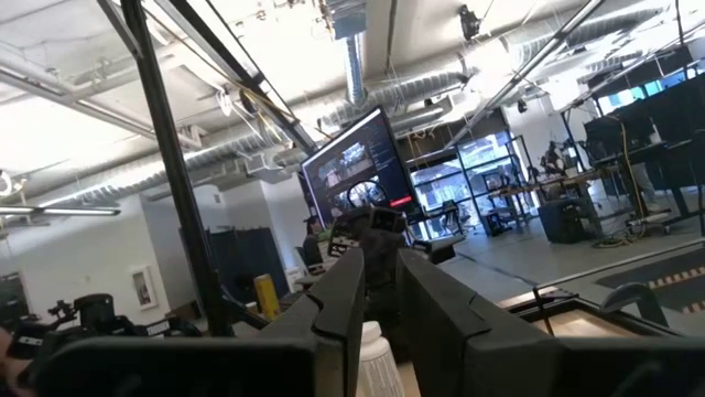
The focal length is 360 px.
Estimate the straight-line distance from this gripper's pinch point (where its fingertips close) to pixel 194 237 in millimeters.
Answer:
716

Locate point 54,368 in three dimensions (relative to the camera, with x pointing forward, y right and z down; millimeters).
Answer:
(36, -29, 17)

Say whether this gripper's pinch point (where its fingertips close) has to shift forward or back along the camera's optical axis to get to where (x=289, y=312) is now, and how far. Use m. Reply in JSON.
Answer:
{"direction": "back", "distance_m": 0.042}

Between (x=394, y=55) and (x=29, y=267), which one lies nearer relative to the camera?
(x=394, y=55)

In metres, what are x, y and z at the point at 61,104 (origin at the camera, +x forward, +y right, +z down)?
(3.064, -2.483, -0.846)

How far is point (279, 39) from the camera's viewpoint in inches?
127.40

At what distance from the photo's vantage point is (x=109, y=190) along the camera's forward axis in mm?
4768

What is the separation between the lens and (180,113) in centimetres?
409.3

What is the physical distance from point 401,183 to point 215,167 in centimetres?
448.3

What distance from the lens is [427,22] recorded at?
376.7 cm

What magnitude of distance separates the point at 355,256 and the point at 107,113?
4196 millimetres

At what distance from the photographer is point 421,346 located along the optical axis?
0.265 feet

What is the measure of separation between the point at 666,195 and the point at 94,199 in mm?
6792

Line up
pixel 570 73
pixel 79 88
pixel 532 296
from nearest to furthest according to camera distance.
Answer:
pixel 532 296 < pixel 79 88 < pixel 570 73

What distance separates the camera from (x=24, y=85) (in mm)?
2700

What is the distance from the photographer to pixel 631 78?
443.5cm

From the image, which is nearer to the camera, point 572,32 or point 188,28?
point 188,28

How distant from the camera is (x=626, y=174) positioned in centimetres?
368.1

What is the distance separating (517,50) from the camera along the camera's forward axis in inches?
172.99

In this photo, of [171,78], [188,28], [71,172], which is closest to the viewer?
[188,28]

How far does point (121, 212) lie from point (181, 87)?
2340 mm

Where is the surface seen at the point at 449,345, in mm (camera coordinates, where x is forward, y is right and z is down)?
(64, 18, 26)

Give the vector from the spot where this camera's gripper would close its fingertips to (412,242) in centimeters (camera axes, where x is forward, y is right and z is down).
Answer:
(52.7, 10.4, 5.3)

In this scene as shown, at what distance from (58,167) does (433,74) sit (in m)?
4.77

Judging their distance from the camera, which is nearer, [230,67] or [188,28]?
[188,28]

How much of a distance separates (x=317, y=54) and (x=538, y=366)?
3.95 metres

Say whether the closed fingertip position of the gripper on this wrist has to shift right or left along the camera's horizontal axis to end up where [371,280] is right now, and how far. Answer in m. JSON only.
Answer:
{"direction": "right", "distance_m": 0.038}
